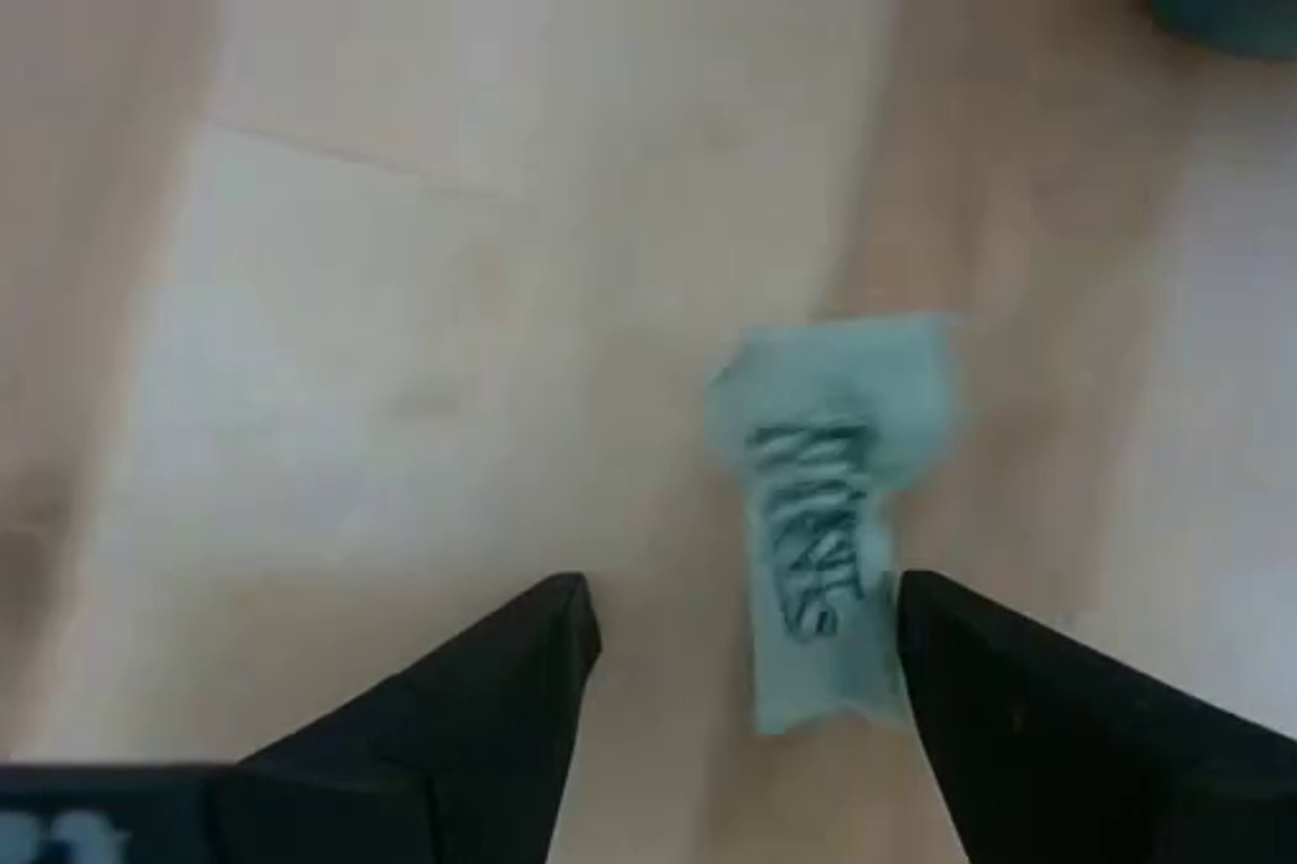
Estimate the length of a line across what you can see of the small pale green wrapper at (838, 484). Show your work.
Real span ≈ 4.9 cm
Edge pixels: (824, 324), (858, 712)
Apparent span = sqrt((858 - 824)^2 + (712 - 324)^2) = 389 px
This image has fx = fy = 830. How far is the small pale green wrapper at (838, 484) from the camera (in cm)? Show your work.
Distance = focal length * real span / apparent span = 830 * 4.9 / 389 = 10.5 cm
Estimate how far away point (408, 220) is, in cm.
10.3
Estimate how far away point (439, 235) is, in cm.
10.3
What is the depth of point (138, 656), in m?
0.101
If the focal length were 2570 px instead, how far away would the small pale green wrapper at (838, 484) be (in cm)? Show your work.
Distance = focal length * real span / apparent span = 2570 * 4.9 / 389 = 32.4 cm
